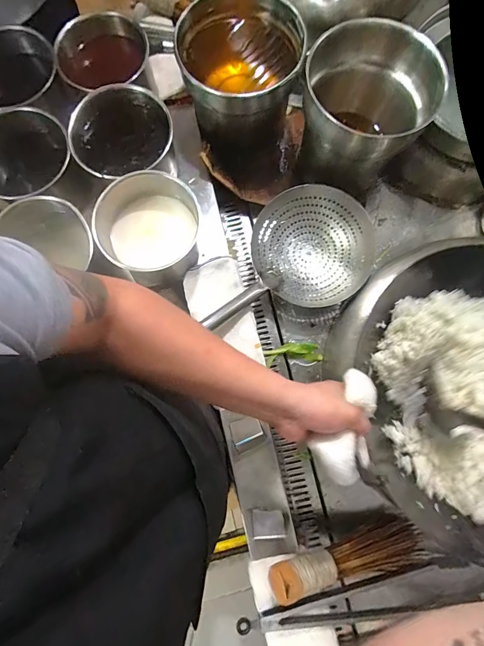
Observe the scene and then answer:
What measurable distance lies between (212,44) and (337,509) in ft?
3.144

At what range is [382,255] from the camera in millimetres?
740

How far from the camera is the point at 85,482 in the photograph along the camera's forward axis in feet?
0.650

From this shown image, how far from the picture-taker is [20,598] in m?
0.145

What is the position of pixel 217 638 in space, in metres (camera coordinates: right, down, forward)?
(-0.068, 0.866, 0.923)

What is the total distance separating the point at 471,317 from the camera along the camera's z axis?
1.823 ft

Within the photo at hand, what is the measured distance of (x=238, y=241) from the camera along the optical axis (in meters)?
0.746

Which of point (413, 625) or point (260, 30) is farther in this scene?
point (260, 30)

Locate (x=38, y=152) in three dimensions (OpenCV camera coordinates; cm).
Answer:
(-40.0, -33.4, 66.1)

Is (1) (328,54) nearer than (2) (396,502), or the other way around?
(2) (396,502)

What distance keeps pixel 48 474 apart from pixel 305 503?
1.991 ft

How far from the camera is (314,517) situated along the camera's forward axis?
0.662 meters

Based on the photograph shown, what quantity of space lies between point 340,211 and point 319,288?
0.522 feet

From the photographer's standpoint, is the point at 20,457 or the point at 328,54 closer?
the point at 20,457

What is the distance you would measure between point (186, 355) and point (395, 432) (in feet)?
1.178

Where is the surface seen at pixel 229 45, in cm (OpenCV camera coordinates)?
(-2.4, -55.0, 66.5)

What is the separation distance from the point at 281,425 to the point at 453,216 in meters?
0.663

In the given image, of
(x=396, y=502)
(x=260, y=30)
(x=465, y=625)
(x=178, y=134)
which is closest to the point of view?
(x=465, y=625)

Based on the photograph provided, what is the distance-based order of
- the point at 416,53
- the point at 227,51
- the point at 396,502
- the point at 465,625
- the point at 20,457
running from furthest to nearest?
the point at 227,51
the point at 416,53
the point at 396,502
the point at 465,625
the point at 20,457

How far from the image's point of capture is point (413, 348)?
0.521m

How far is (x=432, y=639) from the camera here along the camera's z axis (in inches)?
8.65

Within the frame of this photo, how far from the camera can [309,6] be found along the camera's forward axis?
746 millimetres

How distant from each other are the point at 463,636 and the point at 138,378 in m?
0.307
